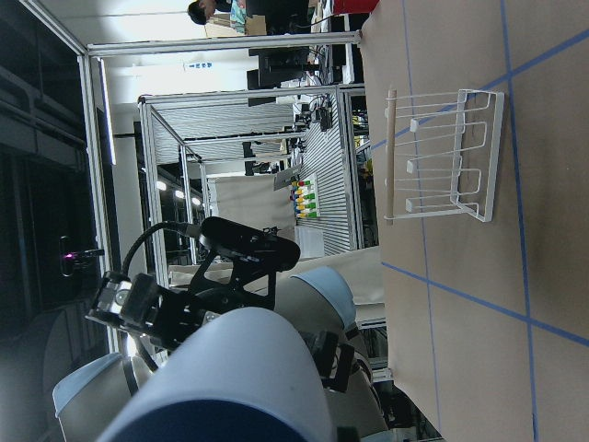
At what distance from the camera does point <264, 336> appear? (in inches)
about 6.1 in

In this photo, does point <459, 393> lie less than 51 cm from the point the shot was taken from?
no

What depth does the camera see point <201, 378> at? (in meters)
about 0.122 m

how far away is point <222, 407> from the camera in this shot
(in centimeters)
about 20.2 cm

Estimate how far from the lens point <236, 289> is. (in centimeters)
about 33.7 cm

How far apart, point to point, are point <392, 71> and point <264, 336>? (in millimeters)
about 1182 mm

